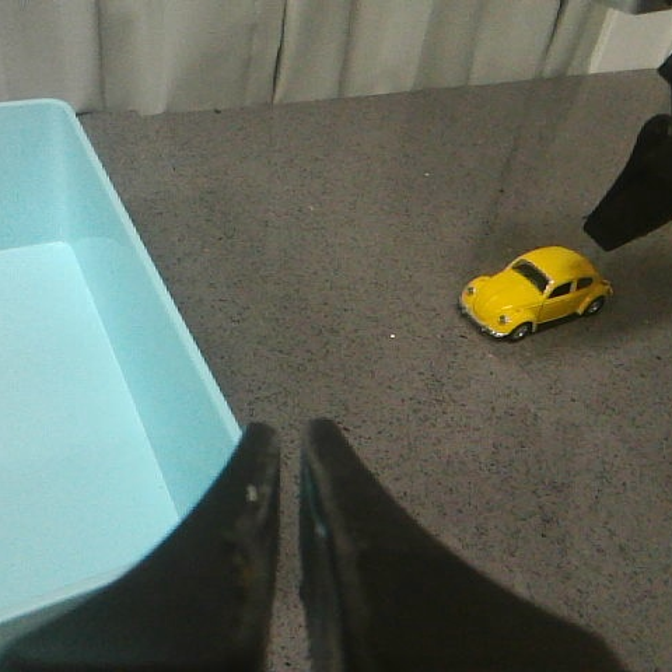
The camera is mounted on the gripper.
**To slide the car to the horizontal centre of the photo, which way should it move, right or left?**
Left.

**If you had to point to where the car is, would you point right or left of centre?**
Right.

